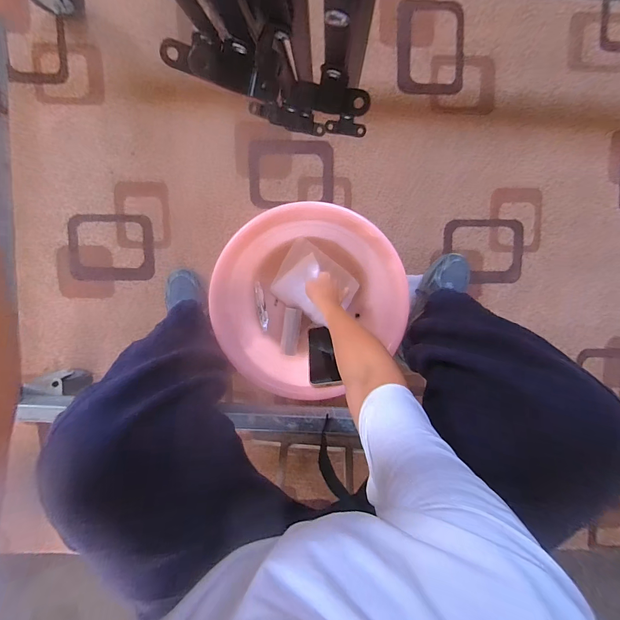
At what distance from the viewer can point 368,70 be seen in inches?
26.66

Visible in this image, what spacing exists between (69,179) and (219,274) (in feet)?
1.342

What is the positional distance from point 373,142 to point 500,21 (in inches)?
13.92

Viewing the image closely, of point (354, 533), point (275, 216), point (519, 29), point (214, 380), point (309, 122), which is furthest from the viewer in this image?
point (519, 29)

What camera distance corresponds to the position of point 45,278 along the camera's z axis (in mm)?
718

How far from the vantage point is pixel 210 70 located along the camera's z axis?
5.03 inches

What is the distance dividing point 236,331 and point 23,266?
48.7cm

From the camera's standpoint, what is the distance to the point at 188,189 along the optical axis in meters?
0.706

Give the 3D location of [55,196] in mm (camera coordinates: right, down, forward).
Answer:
(-535, -239, 694)

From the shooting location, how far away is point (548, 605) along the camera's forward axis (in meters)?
0.158

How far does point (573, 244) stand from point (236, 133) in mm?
777

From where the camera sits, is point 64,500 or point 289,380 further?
point 289,380

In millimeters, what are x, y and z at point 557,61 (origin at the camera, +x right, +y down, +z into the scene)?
(532, -533, 699)

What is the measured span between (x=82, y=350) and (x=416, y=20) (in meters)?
1.013

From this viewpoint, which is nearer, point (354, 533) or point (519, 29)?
point (354, 533)

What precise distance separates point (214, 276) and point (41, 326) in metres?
0.450

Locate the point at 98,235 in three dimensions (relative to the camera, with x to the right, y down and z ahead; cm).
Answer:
(-45.8, -16.3, 71.4)

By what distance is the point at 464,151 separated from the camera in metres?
0.702

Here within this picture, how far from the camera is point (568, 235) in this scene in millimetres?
734

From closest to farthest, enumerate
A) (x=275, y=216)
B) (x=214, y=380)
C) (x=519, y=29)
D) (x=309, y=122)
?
(x=309, y=122), (x=214, y=380), (x=275, y=216), (x=519, y=29)

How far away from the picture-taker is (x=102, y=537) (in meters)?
0.276

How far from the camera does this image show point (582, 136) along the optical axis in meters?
0.714

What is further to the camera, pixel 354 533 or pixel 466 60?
pixel 466 60
